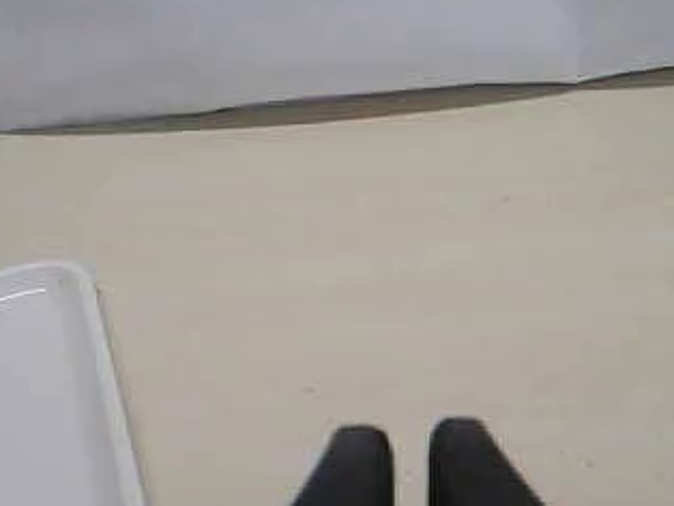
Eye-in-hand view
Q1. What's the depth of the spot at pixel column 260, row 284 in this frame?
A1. 543 millimetres

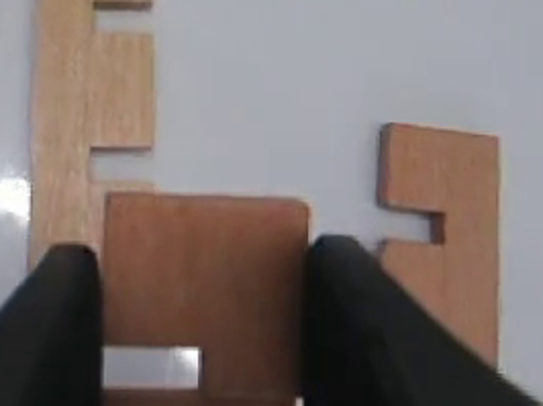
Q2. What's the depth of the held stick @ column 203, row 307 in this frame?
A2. 129 millimetres

